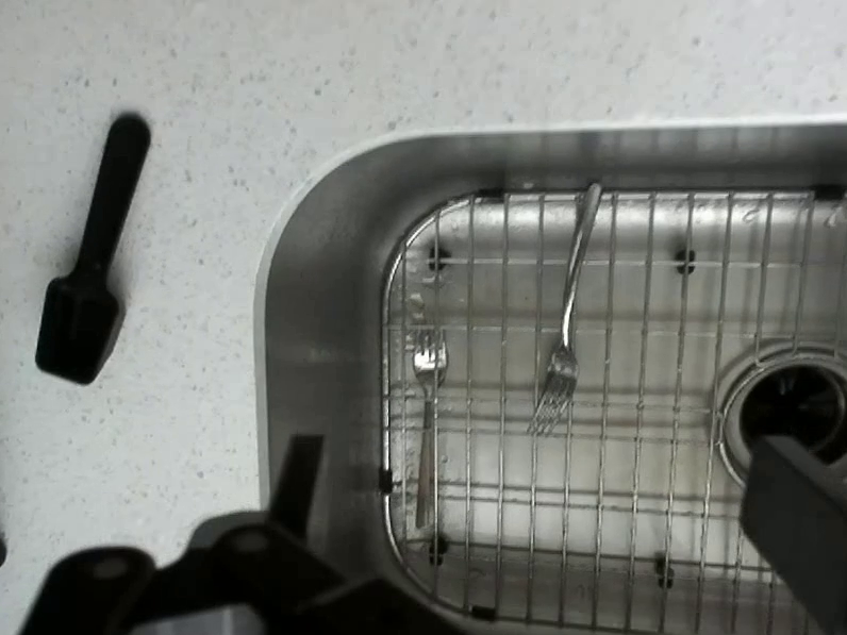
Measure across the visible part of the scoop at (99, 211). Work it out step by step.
Real span ~ 14.5 cm
Edges: (70, 380), (116, 119)
Span in pixels = sqrt((116 - 70)**2 + (380 - 119)**2) = 265 px
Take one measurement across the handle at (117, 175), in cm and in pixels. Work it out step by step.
Real span ~ 8.9 cm
Edges: (90, 274), (135, 115)
Span in pixels = sqrt((135 - 90)**2 + (274 - 115)**2) = 165 px
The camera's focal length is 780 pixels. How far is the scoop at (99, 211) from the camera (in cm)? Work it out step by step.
Distance = focal length * real span / span in pixels = 780 * 14.5 / 265 = 42.7 cm
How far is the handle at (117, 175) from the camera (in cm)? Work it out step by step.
Distance = focal length * real span / span in pixels = 780 * 8.9 / 165 = 42.1 cm
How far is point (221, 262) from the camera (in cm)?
43.3
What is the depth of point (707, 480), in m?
0.615
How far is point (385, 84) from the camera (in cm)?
39.6
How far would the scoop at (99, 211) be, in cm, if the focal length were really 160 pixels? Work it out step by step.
Distance = focal length * real span / span in pixels = 160 * 14.5 / 265 = 8.8 cm
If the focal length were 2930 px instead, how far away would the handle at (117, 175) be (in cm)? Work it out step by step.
Distance = focal length * real span / span in pixels = 2930 * 8.9 / 165 = 158.0 cm
